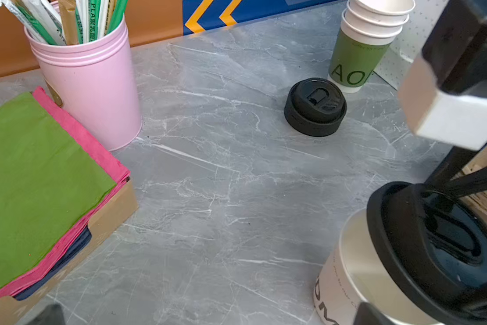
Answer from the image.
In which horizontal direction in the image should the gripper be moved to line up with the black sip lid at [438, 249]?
Right.

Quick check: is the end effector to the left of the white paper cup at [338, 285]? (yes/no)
Yes.

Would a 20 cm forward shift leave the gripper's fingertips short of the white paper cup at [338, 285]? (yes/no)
No.

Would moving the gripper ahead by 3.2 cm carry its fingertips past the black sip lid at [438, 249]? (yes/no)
No.

